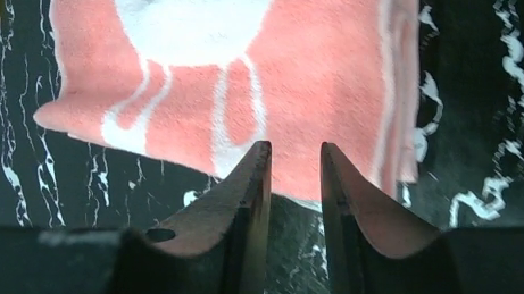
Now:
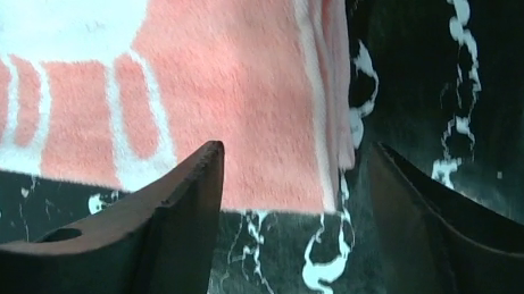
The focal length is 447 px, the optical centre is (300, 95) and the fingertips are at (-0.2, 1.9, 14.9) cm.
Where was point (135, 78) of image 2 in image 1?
[242, 80]
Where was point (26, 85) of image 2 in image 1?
[153, 85]
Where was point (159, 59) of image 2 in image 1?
[265, 65]
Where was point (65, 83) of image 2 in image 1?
[184, 82]
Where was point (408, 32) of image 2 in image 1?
[468, 67]
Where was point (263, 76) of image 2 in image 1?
[347, 81]
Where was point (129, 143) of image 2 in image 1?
[227, 132]
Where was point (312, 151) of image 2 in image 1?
[374, 146]
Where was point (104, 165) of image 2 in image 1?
[202, 149]
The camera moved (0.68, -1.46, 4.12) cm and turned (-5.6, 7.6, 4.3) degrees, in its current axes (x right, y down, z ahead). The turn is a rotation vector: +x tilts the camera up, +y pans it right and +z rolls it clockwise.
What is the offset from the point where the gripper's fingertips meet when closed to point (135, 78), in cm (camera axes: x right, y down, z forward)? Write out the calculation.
Match in image 1: (242, 80)
Lens distortion: small
Corrected for the turn = (242, 80) rotated by (5.6, -7.6, -4.3) degrees = (177, 42)
Disparity in x = 177 - 135 = 42 px
Pixels from centre = 177 - 300 = -123 px
Depth = (focal length * move right - pixels from centre * move ahead) / disparity = (447 * 0.68 - (-123) * 4.12) / 42 = (303.96 - (-506.76)) / 42 = 810.72 / 42 = 19.3 cm
Right of the camera = (x - centre x) * depth / focal length = (135 - 300) * 19.3 / 447 = -7.1 cm
Down from the camera = (y - centre y) * depth / focal length = (78 - 95) * 19.3 / 447 = -0.7 cm
Offset = (right, down, depth) - fingertips = (-7.1, -0.7, 19.3) - (-0.2, 1.9, 14.9) = (-6.9, -2.6, 4.4) cm
Between the fingers? no
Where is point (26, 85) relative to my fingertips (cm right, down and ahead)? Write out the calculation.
Match in image 1: (153, 85)
Lens distortion: small
Corrected for the turn = (153, 85) rotated by (5.6, -7.6, -4.3) degrees = (81, 53)
Disparity in x = 81 - 26 = 55 px
Pixels from centre = 81 - 300 = -219 px
Depth = (focal length * move right - pixels from centre * move ahead) / disparity = (447 * 0.68 - (-219) * 4.12) / 55 = (303.96 - (-902.28)) / 55 = 1206.24 / 55 = 21.9 cm
Right of the camera = (x - centre x) * depth / focal length = (26 - 300) * 21.9 / 447 = -13.4 cm
Down from the camera = (y - centre y) * depth / focal length = (85 - 95) * 21.9 / 447 = -0.5 cm
Offset = (right, down, depth) - fingertips = (-13.4, -0.5, 21.9) - (-0.2, 1.9, 14.9) = (-13.2, -2.4, 7.0) cm
Between the fingers? no
